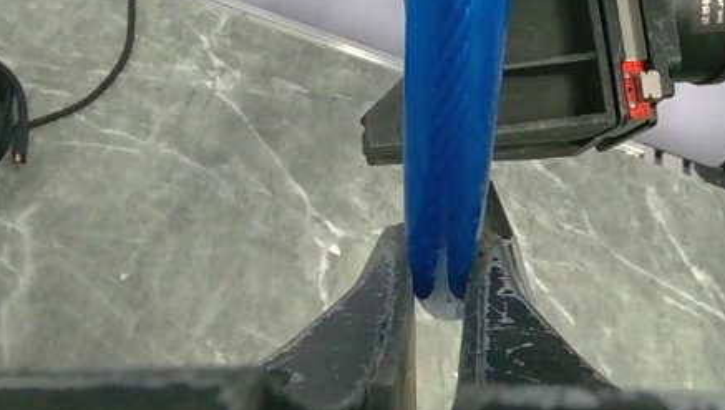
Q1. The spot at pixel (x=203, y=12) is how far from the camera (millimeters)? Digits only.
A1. 641

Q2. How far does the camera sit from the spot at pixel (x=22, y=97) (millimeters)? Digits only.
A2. 520

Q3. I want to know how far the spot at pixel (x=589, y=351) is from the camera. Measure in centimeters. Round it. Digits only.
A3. 50

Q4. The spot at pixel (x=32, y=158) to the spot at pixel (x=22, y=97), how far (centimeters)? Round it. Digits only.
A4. 4

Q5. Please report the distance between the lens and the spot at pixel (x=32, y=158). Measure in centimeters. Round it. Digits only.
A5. 53

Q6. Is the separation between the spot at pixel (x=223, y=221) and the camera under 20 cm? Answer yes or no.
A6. no

